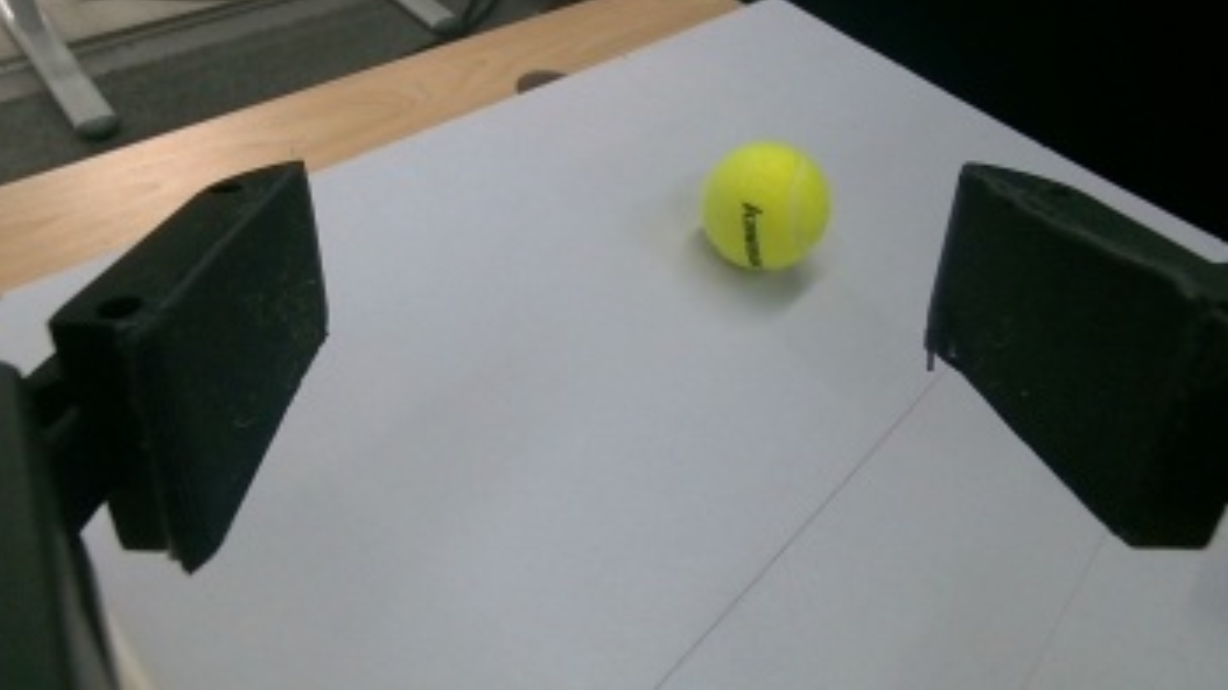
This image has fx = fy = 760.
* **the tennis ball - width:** 6.1 cm
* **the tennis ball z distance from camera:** 37.2 cm
